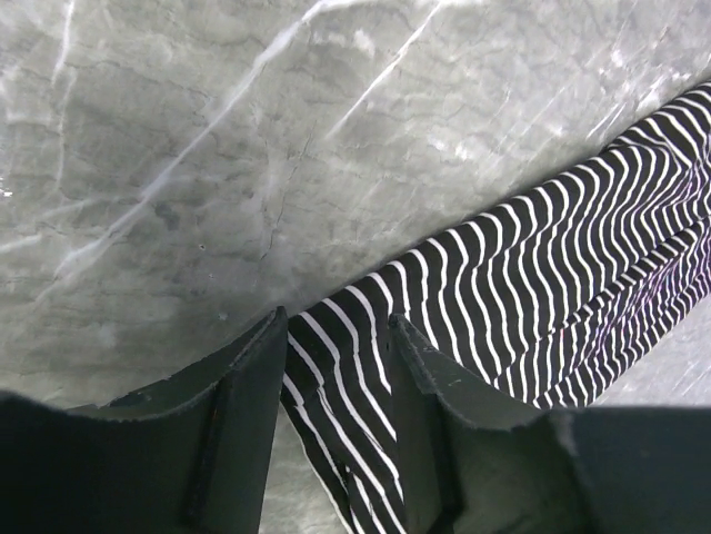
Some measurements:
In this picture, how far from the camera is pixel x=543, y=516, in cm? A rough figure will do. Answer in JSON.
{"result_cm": 4}
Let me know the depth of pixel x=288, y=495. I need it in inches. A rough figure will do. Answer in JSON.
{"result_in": 8}
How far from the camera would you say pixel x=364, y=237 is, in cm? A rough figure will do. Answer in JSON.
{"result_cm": 16}
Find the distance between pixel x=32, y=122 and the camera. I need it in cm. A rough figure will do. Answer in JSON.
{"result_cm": 10}
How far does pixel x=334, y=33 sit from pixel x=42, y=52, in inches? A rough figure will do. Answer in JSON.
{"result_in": 3}
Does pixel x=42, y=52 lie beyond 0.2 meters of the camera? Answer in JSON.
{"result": false}
